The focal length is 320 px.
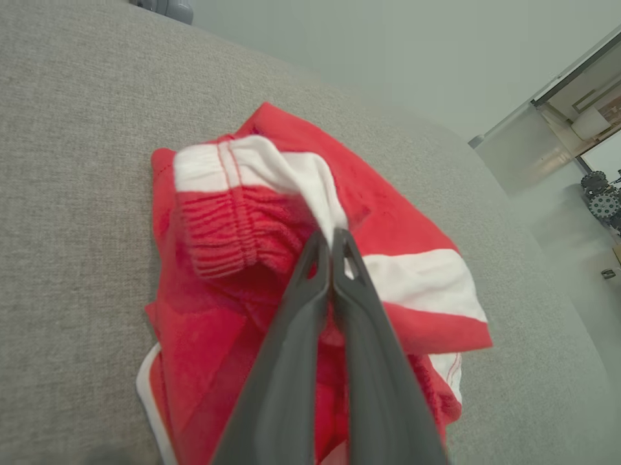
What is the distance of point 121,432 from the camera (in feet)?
0.356

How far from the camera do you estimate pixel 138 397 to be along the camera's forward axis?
0.115m

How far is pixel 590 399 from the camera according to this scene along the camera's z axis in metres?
0.295

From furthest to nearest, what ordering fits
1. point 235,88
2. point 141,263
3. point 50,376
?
point 235,88 → point 141,263 → point 50,376

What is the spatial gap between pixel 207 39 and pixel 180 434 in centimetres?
26.6

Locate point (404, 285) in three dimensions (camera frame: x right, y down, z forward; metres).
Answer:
(0.036, 0.020, 0.118)

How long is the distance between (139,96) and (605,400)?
19.82 inches

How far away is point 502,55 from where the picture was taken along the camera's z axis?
68.1cm

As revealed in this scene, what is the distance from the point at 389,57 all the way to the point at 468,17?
169 millimetres

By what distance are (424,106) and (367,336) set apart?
0.832 m

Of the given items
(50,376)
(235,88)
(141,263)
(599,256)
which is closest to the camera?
(50,376)

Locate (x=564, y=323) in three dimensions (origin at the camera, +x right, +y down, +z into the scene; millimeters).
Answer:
(285, 103, 337)

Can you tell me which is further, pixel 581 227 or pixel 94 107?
pixel 581 227

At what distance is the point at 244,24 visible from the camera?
0.552 m

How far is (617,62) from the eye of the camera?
2.822 meters

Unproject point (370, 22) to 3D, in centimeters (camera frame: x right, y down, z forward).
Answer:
(11.6, -40.4, 57.9)

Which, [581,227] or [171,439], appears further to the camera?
[581,227]

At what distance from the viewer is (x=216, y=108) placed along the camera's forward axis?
20.7 centimetres

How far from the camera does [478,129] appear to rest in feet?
2.865

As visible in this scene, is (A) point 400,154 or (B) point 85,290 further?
(A) point 400,154

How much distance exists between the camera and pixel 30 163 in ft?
0.430

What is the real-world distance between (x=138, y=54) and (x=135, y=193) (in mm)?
108

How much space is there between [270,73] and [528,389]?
34.0 cm
